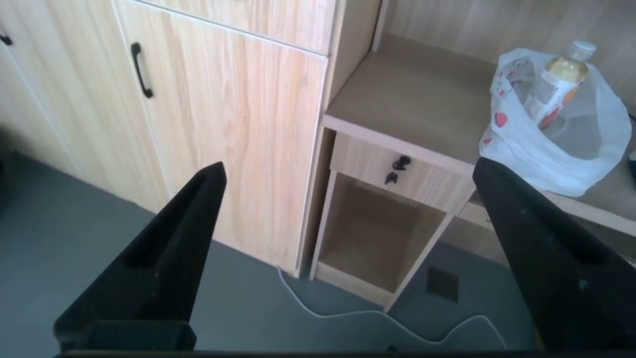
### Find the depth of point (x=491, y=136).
22 in

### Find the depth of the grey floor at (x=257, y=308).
39 in

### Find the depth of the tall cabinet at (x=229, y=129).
28 in

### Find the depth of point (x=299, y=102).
23 in

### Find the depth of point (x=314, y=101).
23 in

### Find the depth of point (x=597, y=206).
21 in

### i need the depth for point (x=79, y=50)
28 in

